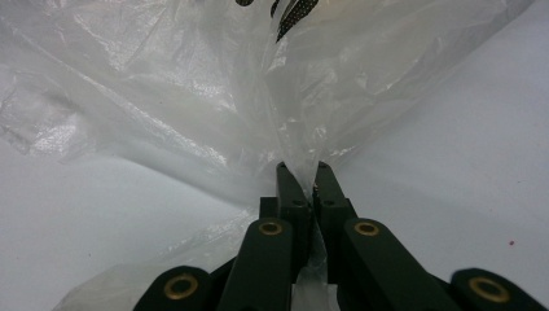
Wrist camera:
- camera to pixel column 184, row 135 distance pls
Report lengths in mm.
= 148
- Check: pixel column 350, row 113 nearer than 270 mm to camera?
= Yes.
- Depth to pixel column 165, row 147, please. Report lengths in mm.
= 151
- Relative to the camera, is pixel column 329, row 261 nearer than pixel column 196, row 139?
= Yes.
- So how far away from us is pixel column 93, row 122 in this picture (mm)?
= 160
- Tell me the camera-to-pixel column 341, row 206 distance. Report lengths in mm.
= 75
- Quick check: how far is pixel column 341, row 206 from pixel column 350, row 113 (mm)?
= 87
